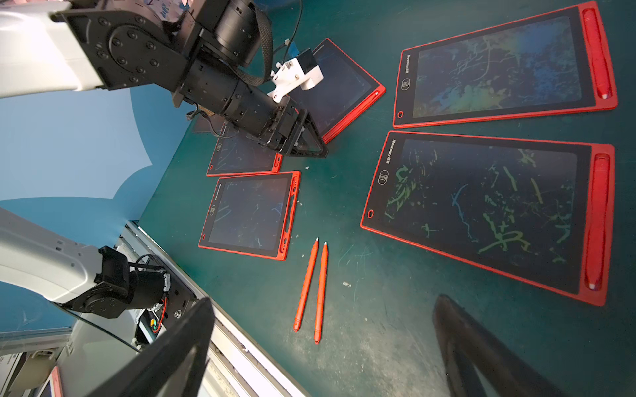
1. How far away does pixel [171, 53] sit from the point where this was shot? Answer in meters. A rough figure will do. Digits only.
0.22
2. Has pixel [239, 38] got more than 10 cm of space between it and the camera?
Yes.
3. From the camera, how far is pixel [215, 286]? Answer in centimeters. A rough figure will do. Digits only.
41
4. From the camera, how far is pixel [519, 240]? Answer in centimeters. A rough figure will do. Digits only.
23
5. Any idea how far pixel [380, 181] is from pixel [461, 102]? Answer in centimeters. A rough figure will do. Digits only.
15
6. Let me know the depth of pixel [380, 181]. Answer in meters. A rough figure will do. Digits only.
0.32
